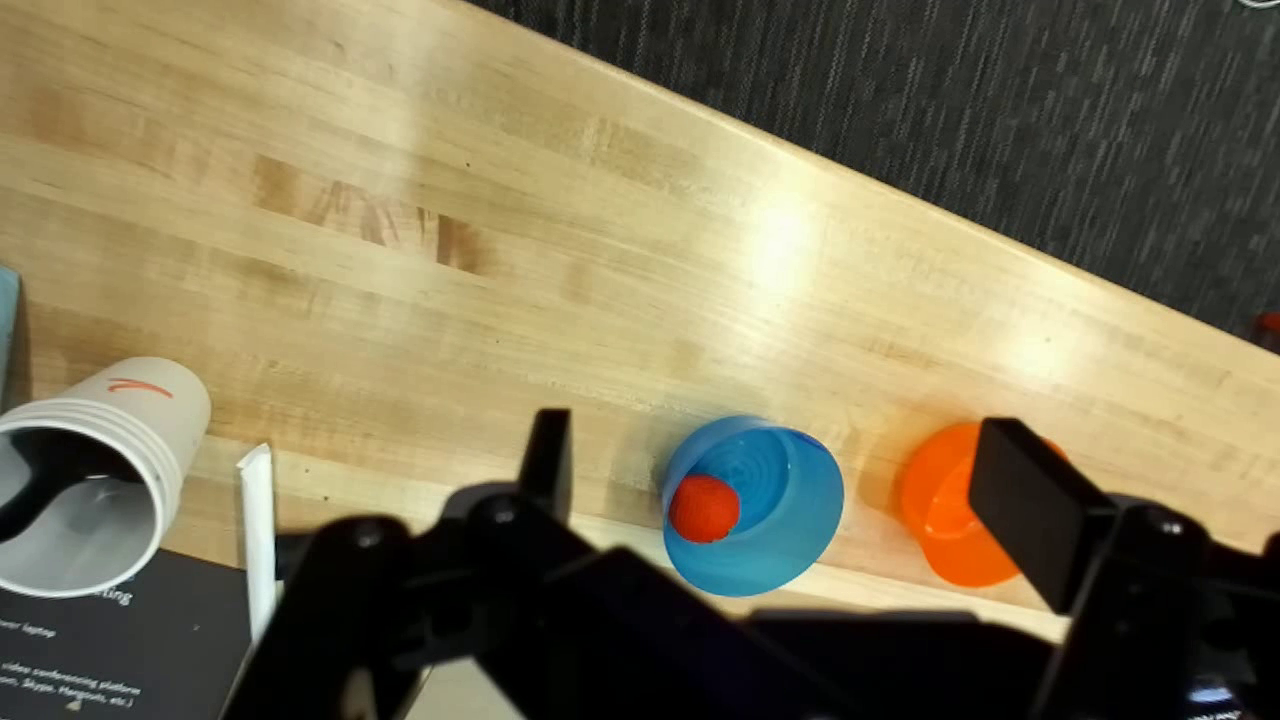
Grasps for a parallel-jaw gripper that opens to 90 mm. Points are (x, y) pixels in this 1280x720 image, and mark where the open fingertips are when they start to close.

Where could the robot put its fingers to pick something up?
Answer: [[702, 387], [728, 455]]

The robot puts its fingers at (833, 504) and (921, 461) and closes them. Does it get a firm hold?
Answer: No

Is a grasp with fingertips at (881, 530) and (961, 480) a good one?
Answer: Yes

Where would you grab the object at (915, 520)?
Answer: [[889, 521], [959, 494]]

